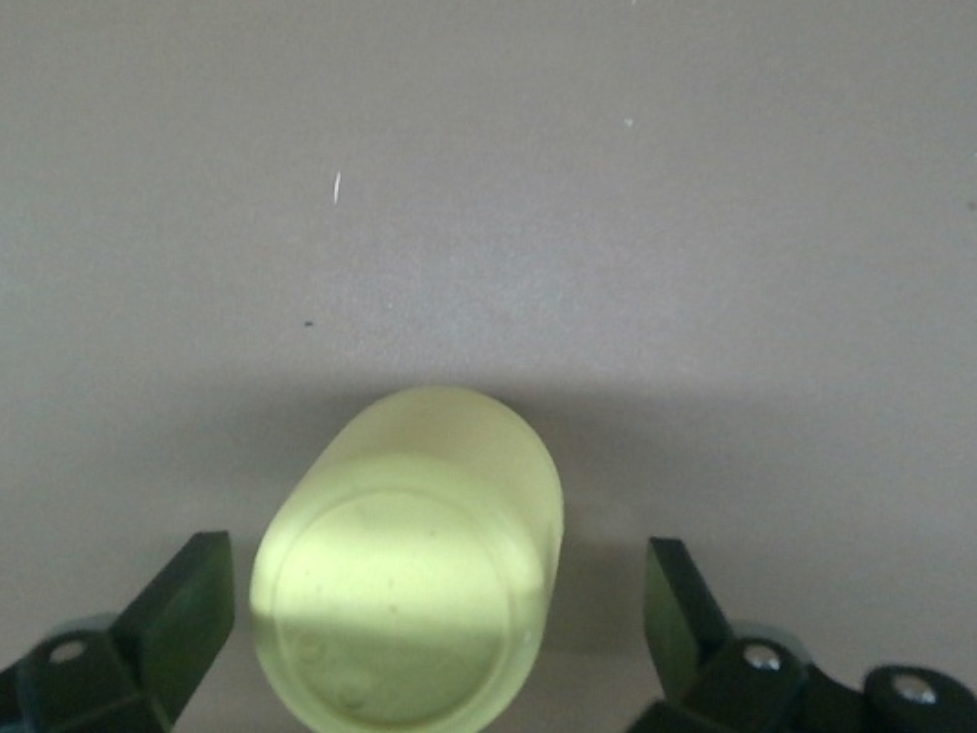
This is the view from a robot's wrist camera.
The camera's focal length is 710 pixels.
Measured sideways from the fingers, the position of the yellow cup at pixel (404,570) is 5mm to the left.
